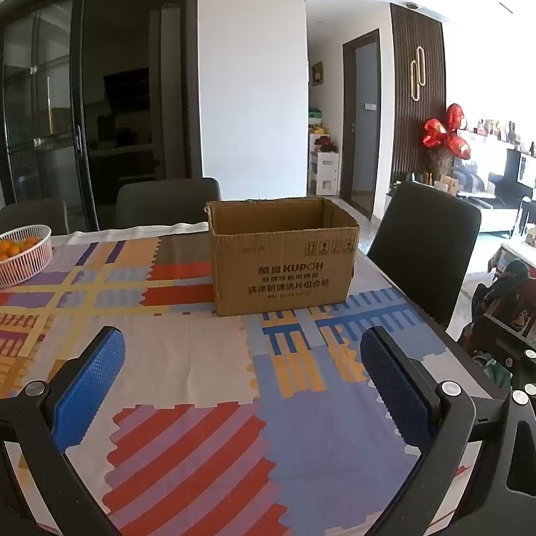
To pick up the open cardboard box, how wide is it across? It measures about 23.1 centimeters.
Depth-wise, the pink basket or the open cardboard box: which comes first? It's the open cardboard box.
